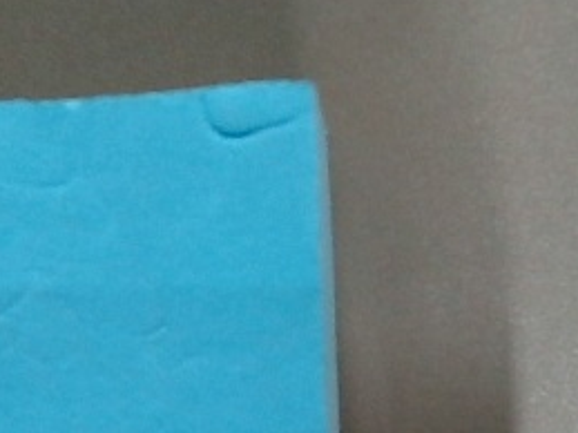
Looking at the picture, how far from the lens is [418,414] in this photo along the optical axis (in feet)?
0.506

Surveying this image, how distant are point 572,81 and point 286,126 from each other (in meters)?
0.072

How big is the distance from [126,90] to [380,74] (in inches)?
1.82

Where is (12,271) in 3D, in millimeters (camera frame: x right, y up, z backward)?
(-32, -6, -101)

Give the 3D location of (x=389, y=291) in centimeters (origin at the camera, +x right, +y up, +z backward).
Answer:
(1.8, -1.4, -15.5)

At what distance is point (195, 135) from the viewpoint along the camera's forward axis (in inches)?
3.94

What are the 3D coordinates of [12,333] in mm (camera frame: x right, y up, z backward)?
(-33, -14, -101)

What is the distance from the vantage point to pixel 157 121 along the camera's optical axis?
0.100 m

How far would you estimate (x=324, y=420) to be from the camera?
0.099 metres

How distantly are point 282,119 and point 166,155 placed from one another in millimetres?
14

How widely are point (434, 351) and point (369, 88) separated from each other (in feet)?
0.158

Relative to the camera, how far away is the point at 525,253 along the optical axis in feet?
0.498

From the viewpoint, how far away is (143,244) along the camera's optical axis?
0.328ft

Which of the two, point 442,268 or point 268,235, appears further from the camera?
point 442,268

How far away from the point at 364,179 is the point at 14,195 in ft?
0.232

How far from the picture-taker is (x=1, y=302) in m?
0.101

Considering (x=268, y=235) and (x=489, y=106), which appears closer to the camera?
(x=268, y=235)

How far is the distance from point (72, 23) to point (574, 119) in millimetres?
92

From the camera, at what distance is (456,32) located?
15.3 cm

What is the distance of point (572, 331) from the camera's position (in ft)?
0.495

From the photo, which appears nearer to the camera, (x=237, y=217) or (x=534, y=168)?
(x=237, y=217)
